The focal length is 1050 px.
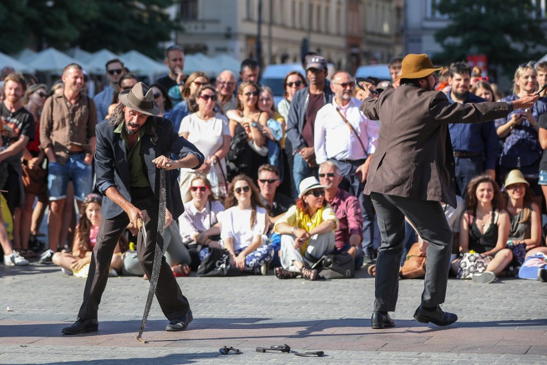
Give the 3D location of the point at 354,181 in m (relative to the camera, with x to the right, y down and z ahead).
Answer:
(0.88, -0.01, 11.51)

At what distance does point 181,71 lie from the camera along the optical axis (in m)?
13.9

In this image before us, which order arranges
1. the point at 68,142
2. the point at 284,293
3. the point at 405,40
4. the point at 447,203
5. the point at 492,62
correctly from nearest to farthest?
1. the point at 447,203
2. the point at 284,293
3. the point at 68,142
4. the point at 492,62
5. the point at 405,40

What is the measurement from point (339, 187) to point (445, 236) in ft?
13.0

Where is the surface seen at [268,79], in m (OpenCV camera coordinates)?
(-0.13, -2.69, 27.55)

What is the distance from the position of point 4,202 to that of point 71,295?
2.77 m

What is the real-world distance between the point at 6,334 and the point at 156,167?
163 cm

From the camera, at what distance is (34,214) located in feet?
42.0

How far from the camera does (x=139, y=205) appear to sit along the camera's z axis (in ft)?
25.0

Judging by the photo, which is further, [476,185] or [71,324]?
[476,185]

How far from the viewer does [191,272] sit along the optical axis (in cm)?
1098

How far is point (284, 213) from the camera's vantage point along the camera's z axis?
11875 millimetres

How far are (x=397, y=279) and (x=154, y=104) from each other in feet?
7.20

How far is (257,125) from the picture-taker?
1196 cm

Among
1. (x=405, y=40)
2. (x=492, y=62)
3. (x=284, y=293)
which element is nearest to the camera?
(x=284, y=293)

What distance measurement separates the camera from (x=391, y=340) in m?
7.23

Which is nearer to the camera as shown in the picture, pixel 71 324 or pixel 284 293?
pixel 71 324

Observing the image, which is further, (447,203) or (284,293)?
(284,293)

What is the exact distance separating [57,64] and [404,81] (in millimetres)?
23958

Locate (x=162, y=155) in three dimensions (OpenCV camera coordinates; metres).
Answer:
(-0.75, -0.18, 7.16)

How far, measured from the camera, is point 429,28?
63125 millimetres

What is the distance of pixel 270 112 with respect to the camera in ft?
40.8

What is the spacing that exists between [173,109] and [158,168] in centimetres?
489
